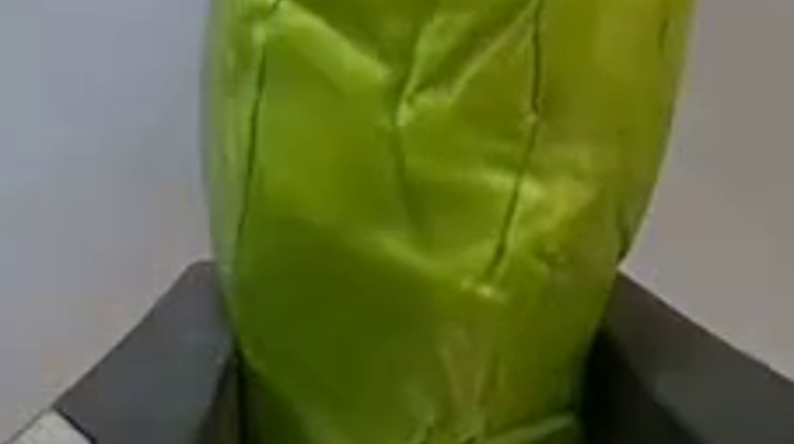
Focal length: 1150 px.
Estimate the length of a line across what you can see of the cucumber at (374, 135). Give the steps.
Physical span ≈ 3.2 cm
Edge pixels: (208, 113), (658, 173)
Span in the image = √((658 − 208)² + (173 − 113)²) = 454 px
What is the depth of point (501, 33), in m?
0.071
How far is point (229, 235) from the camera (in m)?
0.084
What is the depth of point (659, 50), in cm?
7.5
